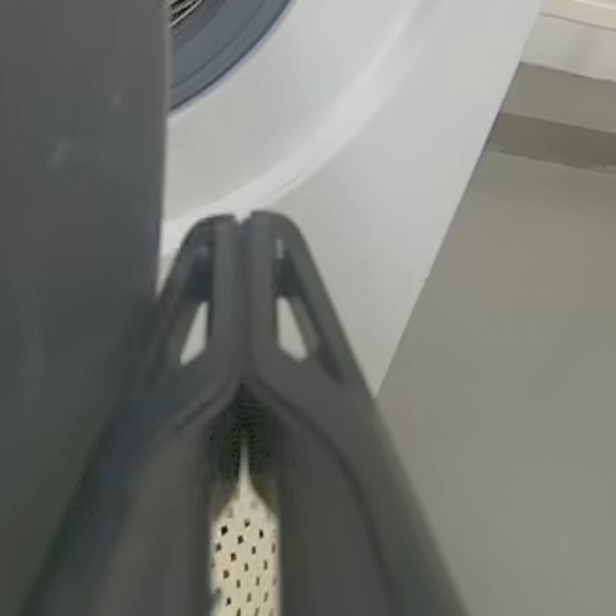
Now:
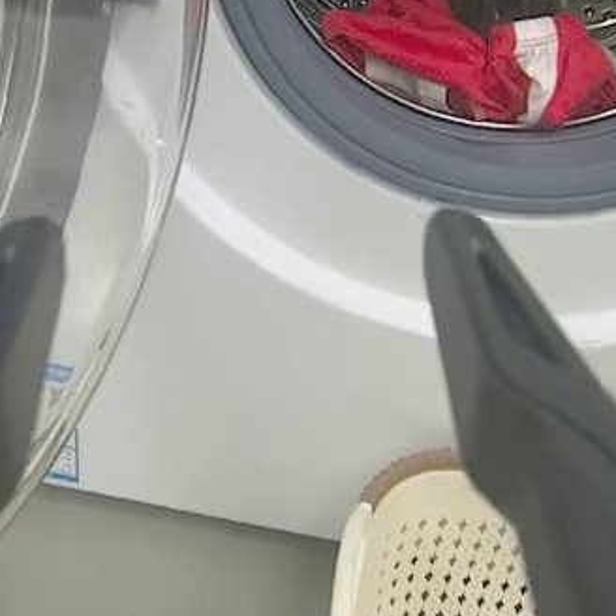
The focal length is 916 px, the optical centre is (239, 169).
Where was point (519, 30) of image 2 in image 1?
out of view
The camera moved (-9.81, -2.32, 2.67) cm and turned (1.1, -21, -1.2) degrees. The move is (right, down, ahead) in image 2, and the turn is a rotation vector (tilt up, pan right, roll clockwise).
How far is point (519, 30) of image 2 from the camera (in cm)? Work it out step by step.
In image 1: out of view, so can't triangulate
Depth ≈ 55.1 cm
